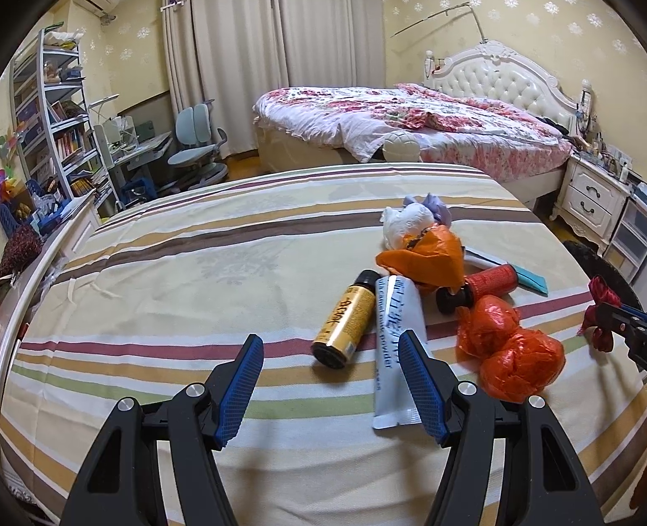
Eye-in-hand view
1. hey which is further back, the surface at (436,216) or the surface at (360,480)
The surface at (436,216)
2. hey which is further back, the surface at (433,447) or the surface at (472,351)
The surface at (472,351)
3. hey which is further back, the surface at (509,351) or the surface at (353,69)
The surface at (353,69)
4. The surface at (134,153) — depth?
55.4 inches
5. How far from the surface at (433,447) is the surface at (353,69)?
129.4 inches
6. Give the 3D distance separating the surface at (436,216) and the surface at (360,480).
8.3 inches
